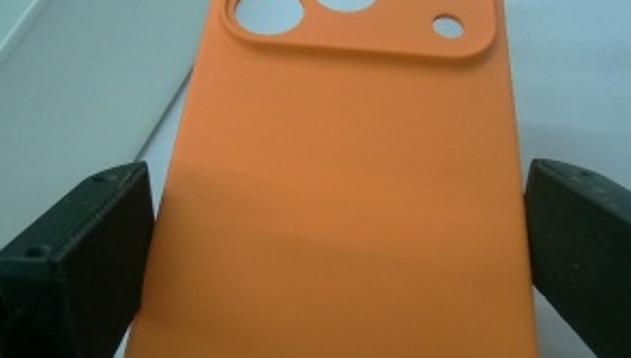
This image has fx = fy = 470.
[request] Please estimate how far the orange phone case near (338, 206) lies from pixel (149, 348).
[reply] Around 4 cm, point to point.
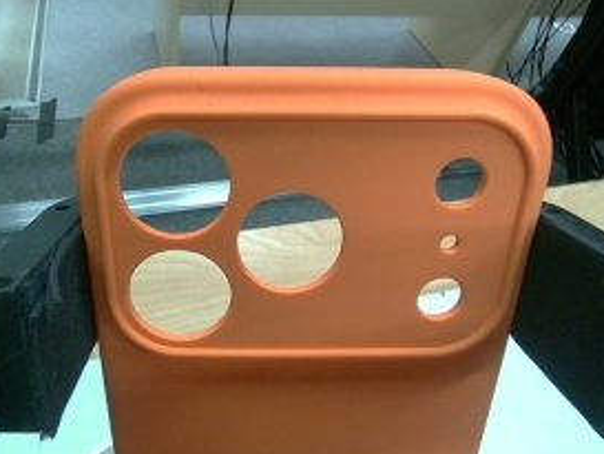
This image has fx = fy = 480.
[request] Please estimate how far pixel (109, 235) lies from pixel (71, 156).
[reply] Around 139 cm, point to point.
